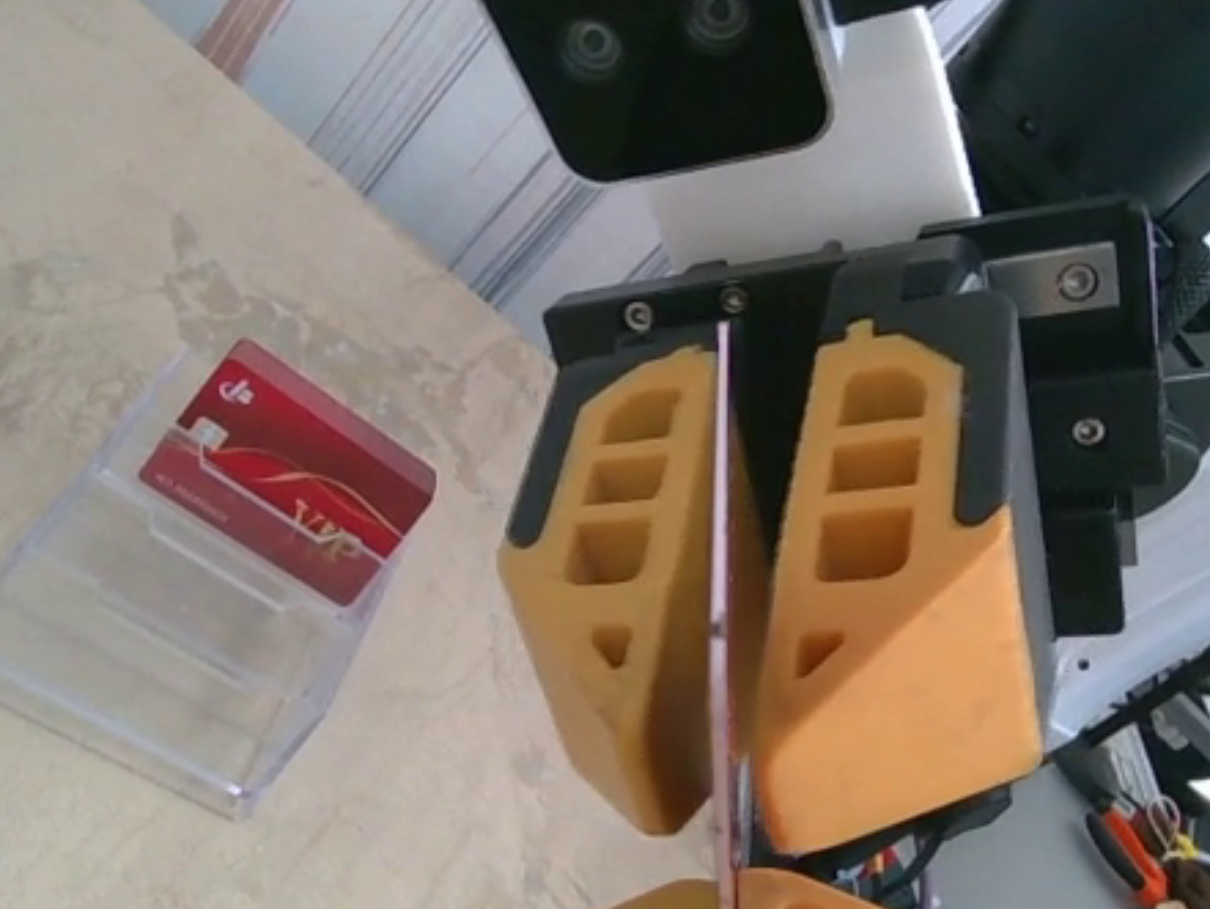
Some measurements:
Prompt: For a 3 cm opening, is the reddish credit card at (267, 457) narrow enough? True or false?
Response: false

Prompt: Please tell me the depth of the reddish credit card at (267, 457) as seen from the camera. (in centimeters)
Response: 37.8 cm

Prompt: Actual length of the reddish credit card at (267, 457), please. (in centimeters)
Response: 8.6 cm

